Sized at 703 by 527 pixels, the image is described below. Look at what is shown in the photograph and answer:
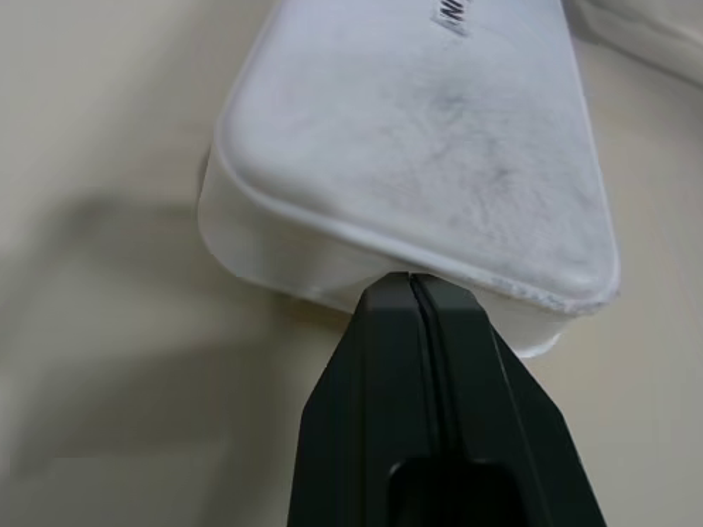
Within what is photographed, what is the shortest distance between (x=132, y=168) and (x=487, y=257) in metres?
0.077

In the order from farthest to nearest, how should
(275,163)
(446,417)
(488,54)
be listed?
(488,54), (275,163), (446,417)

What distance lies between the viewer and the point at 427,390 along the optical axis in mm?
64

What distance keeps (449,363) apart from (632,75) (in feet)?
0.778

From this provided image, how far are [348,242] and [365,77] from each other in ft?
0.127

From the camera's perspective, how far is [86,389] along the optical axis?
9.6cm

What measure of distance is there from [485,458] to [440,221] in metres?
0.047

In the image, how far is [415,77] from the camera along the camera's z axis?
0.383 ft

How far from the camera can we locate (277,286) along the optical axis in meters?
0.106

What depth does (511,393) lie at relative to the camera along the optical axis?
0.064 metres

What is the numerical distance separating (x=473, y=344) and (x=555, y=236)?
42 mm

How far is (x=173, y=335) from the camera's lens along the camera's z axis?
0.104m

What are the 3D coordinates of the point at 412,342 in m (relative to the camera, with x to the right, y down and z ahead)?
(0.008, 0.010, 0.069)

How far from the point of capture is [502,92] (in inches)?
4.86

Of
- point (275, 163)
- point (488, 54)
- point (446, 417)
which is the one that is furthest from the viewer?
point (488, 54)

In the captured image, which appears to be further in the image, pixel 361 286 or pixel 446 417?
pixel 361 286

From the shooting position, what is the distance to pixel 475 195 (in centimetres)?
10.1

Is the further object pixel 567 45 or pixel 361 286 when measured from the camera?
pixel 567 45

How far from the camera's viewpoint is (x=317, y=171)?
0.094 m

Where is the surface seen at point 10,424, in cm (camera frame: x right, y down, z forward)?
(-5.5, 2.6, 9.1)

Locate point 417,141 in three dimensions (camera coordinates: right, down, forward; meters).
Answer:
(0.013, -0.023, 0.105)
